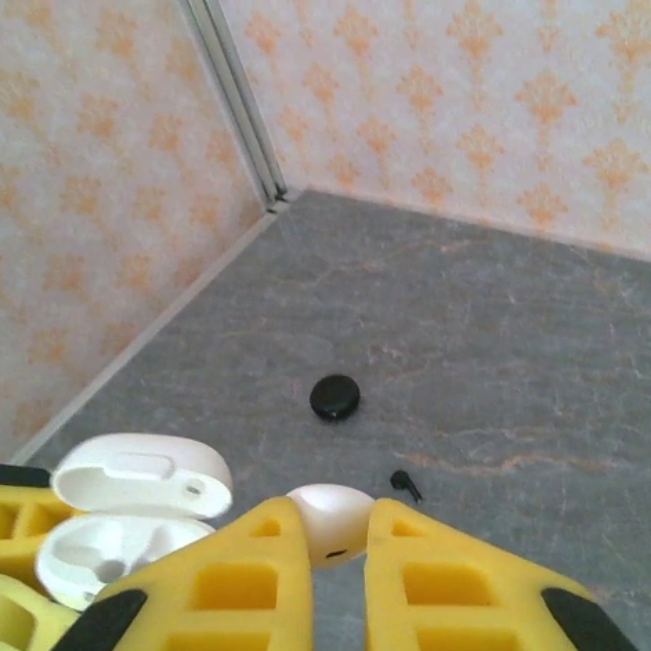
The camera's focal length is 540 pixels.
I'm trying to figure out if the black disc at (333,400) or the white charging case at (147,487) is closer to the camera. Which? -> the white charging case
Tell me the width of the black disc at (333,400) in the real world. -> approximately 4.6 cm
